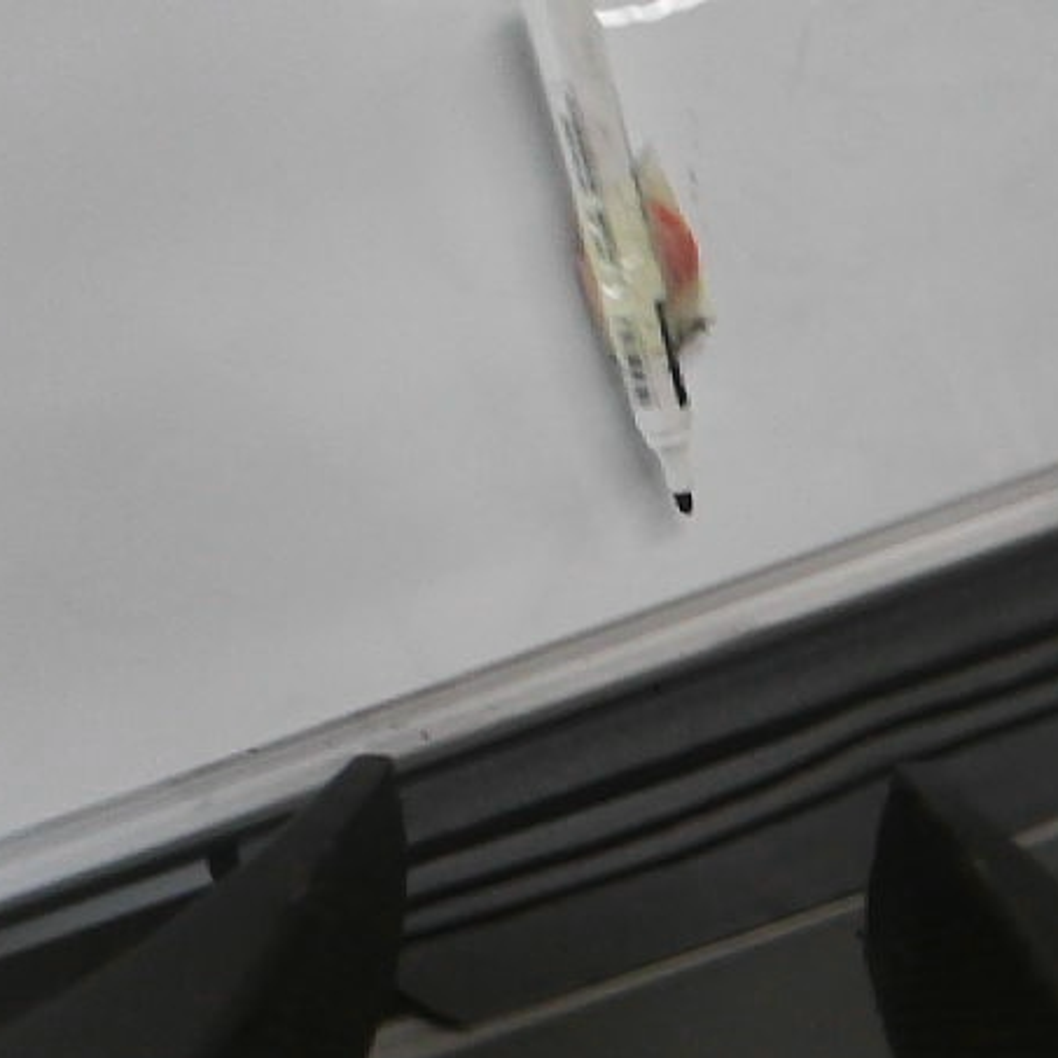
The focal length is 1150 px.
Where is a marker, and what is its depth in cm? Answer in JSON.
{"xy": [629, 290], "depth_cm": 27.8}
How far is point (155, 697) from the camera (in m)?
0.322
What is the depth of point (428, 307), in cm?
29.2
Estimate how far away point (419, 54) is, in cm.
26.9
